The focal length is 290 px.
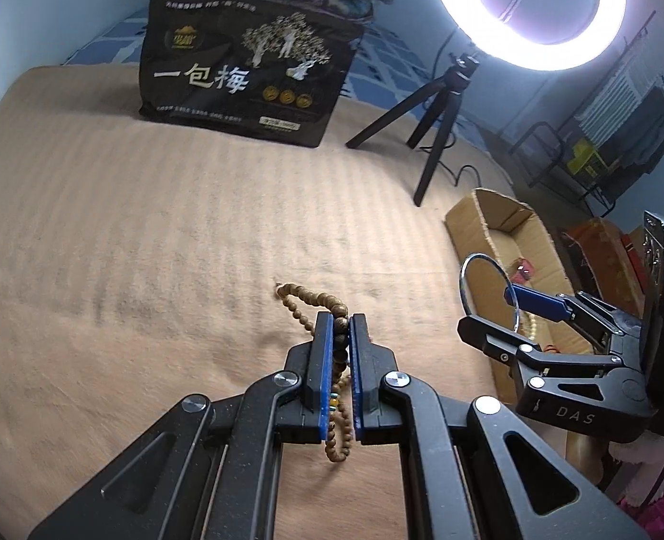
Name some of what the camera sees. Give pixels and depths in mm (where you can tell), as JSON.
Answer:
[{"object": "wooden bead strand", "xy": [336, 327]}, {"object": "blanket", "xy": [146, 231], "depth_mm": 212}]

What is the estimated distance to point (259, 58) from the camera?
24.9cm

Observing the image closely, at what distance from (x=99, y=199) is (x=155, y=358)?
15.6 centimetres

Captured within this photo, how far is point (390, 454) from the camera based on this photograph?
7.96 inches

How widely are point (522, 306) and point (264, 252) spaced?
22.1cm

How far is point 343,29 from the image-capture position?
9.09 inches

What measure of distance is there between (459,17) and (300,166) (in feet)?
0.809

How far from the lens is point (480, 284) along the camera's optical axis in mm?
304

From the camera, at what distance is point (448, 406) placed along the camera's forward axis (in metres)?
0.068

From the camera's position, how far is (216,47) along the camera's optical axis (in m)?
0.227

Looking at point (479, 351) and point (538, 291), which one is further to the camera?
point (479, 351)

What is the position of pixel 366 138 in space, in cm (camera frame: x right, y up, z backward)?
(4.7, 17.9, -37.3)

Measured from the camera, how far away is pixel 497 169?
0.573 metres

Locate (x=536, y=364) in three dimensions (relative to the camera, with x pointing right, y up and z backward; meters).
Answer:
(0.103, -0.050, -0.117)

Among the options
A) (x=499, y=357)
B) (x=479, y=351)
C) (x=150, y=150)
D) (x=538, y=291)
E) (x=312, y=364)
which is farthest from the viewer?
(x=479, y=351)

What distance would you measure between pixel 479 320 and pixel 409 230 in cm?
19.5

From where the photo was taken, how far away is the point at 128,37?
1.176ft

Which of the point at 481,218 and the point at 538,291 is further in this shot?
the point at 481,218
